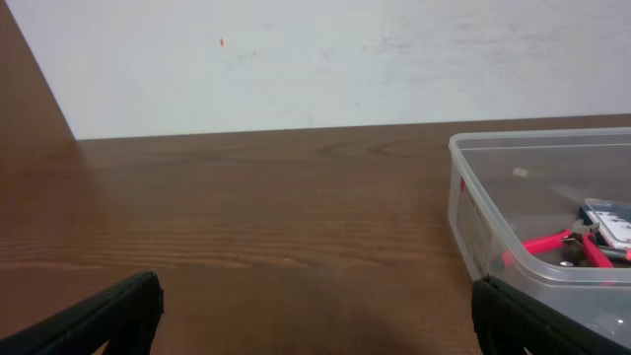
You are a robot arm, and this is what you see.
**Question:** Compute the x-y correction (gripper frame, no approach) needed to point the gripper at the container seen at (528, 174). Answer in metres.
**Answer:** Move 0.222 meters to the right and 0.071 meters down.

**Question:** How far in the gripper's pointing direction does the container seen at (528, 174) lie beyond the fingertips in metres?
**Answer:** Around 0.232 meters to go.

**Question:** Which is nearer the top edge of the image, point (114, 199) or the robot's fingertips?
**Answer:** Point (114, 199) is nearer the top of the image than the robot's fingertips.

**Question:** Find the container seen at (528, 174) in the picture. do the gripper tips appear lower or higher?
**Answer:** The gripper tips are lower in the picture.

